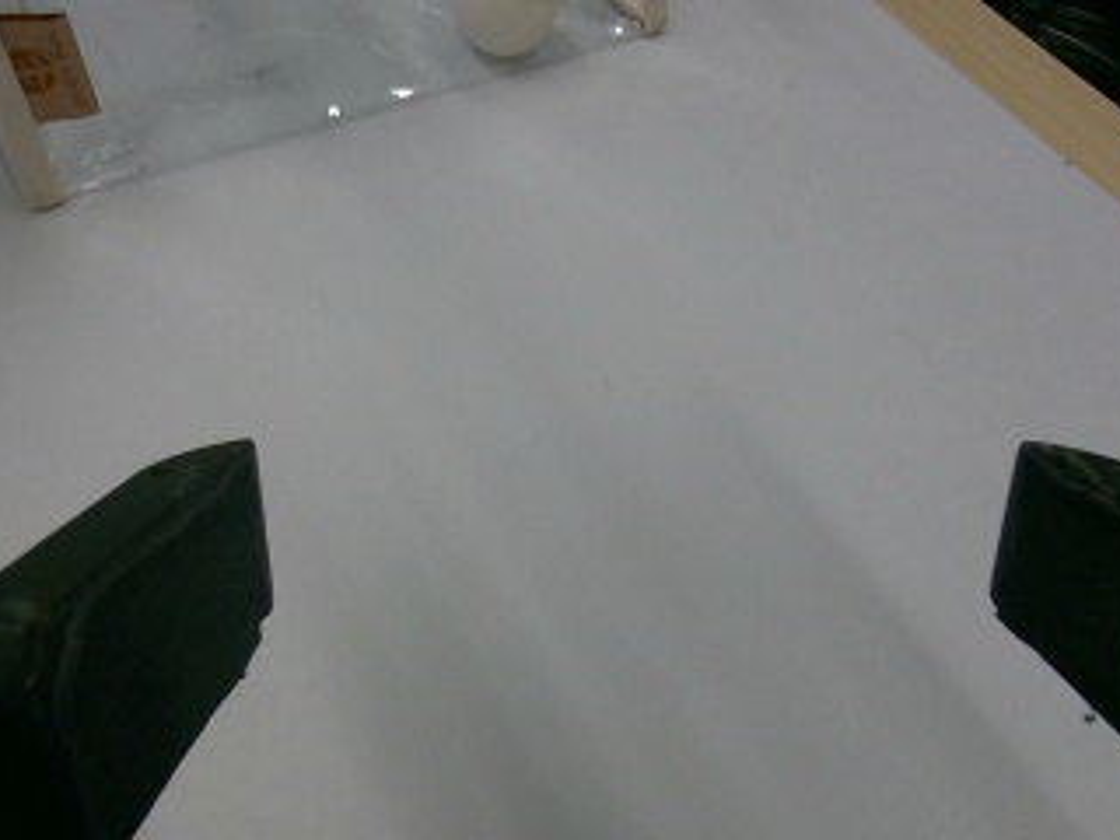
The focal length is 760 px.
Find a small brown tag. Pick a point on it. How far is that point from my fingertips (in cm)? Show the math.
Where the fingertips would meet: pixel (625, 463), depth ≈ 11.2 cm
Small brown tag: pixel (47, 64), depth ≈ 21.0 cm
Ahead = object depth - fingertip depth = 21.0 - 11.2 = 9.8 cm
Right of the fingertips ≈ -15.3 cm
Down from the fingertips ≈ -10.5 cm
Distance = √(ahead² + right² + down²) = √(9.8² + (-15.3)² + (-10.5)²) = 21.0 cm
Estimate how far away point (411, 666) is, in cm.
18.3
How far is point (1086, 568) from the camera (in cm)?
7.7
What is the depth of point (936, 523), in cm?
22.0
